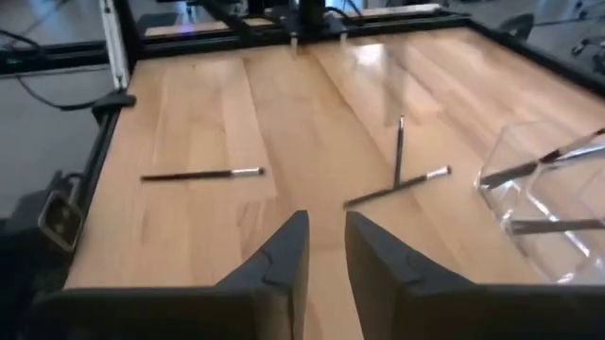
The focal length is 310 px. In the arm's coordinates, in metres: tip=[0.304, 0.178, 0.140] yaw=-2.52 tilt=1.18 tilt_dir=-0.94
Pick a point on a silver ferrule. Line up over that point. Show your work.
Silver ferrule: at (441, 171)
Where the gripper would land: below the picture
Gap right in the picture: about 0.147 m
Gap up in the picture: about 0.193 m
Picture right, in the arm's axes = (cos(yaw), sin(yaw)) = (cos(-2.52), sin(-2.52)) = (-0.813, -0.582)
Picture up, in the arm's axes = (-sin(yaw), cos(yaw)) = (0.582, -0.813)
Move = gap right * picture right + gap up * picture up = 0.147 * (-0.813, -0.582) + 0.193 * (0.582, -0.813) = (-0.007, -0.242) m
Target = tip + move = (0.304, 0.178) + (-0.007, -0.242) = (0.297, -0.064) m
Distance to move = sqrt((-0.007)^2 + (-0.242)^2) = 0.242 m
Lined up before moving (within 0.02 m)? 0.242 >= 0.02, so no
